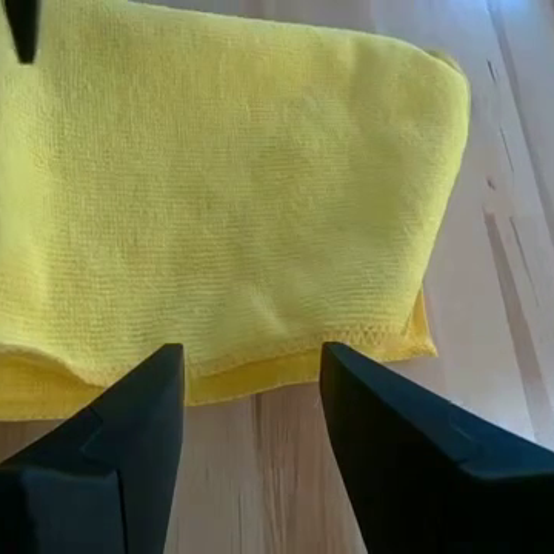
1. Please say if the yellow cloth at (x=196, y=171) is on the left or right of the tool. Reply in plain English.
Confirmed: left.
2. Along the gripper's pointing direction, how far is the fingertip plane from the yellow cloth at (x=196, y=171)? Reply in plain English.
3.8 inches more.
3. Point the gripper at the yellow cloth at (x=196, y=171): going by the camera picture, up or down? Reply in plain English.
Move up in the image.
